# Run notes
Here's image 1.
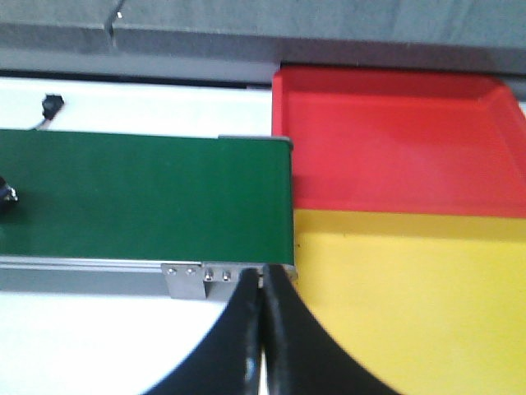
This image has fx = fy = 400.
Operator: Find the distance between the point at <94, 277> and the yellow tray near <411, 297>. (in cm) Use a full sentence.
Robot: As the crow flies, the point at <94, 277> to the yellow tray near <411, 297> is 30.7 centimetres.
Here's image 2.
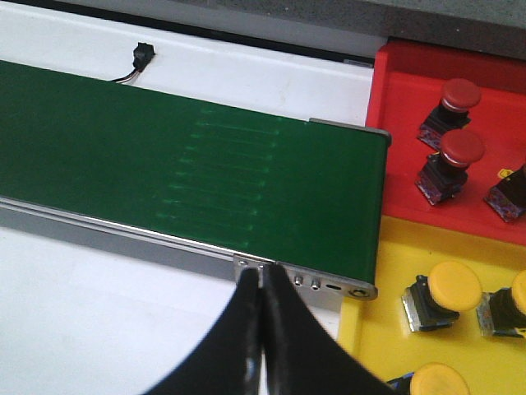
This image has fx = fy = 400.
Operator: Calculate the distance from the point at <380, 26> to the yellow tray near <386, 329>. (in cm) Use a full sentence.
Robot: The direct distance between the point at <380, 26> and the yellow tray near <386, 329> works out to 33.4 centimetres.
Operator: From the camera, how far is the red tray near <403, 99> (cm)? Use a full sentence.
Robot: Measured from the camera, the red tray near <403, 99> is 49.8 centimetres away.
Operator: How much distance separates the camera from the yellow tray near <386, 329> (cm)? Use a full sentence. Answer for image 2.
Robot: The yellow tray near <386, 329> is at a depth of 35.1 centimetres.
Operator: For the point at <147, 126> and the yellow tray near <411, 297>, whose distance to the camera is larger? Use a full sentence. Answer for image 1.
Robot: Between the point at <147, 126> and the yellow tray near <411, 297>, the greater distance from the camera belongs to the point at <147, 126>.
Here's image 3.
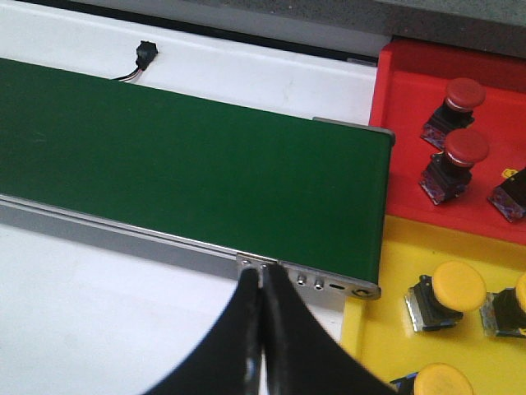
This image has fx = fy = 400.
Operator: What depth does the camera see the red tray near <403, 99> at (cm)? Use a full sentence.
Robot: Measured from the camera, the red tray near <403, 99> is 49.6 centimetres away.
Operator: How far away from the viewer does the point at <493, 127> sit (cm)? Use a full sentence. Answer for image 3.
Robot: In camera coordinates, the point at <493, 127> has a depth of 47.1 centimetres.
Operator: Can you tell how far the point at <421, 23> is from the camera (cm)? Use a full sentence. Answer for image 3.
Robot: The distance between the lens and the point at <421, 23> is 45.7 centimetres.
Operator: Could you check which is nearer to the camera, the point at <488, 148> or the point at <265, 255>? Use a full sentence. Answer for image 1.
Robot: Between the point at <488, 148> and the point at <265, 255>, the one that comes first in depth is the point at <265, 255>.
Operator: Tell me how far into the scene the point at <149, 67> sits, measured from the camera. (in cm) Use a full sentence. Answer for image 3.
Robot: The estimated depth of the point at <149, 67> from the camera is 52.9 centimetres.
